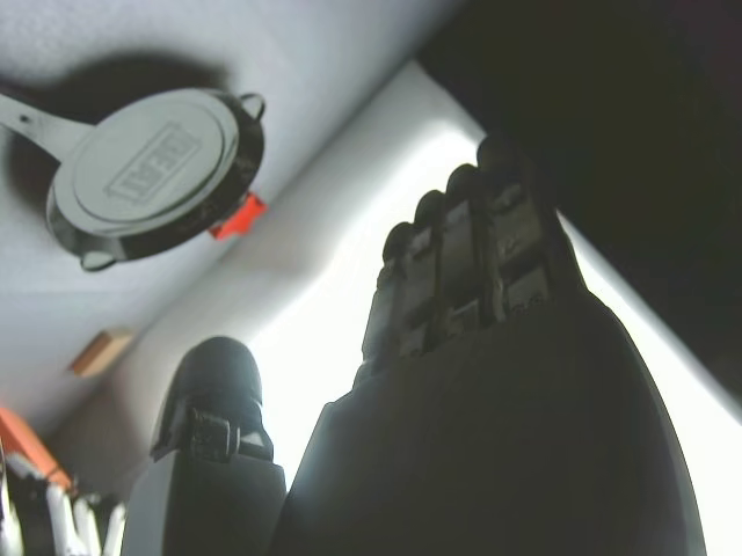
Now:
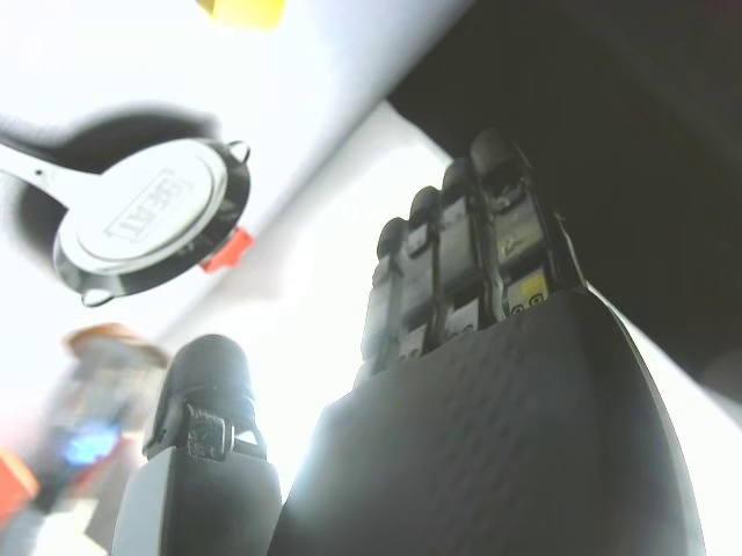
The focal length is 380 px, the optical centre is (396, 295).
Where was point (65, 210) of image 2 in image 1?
[57, 164]
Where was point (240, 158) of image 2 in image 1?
[254, 114]
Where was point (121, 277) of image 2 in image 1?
[123, 240]
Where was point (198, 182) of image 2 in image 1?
[208, 140]
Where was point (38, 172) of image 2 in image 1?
[24, 118]
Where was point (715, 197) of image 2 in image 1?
out of view
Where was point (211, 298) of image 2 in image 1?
[221, 266]
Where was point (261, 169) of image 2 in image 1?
[276, 129]
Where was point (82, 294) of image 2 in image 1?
[81, 257]
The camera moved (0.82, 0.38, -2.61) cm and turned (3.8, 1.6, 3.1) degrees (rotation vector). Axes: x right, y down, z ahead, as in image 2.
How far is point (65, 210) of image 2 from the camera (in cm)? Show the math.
In image 1: (57, 164)
Lens distortion: small
Corrected for the turn = (57, 164) rotated by (-3.8, -1.6, -3.1) degrees = (38, 207)
Shift in x = 38 − 65 = -27 px
Pixels from centre = 38 − 396 = -358 px
Depth = (focal length × move right − pixels from centre × move ahead) ÷ shift = (380 × 0.82 − (-358) × (-2.61)) ÷ (-27) = (311.6 − 934.38) ÷ (-27) = -622.78 ÷ (-27) = 23.1 cm
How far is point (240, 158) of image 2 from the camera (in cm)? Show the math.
In image 1: (254, 114)
Lens distortion: small
Corrected for the turn = (254, 114) rotated by (-3.8, -1.6, -3.1) degrees = (237, 150)
Shift in y = 150 − 158 = -8 px, too small to triangulate
Depth by eye ≈ 29.9 cm
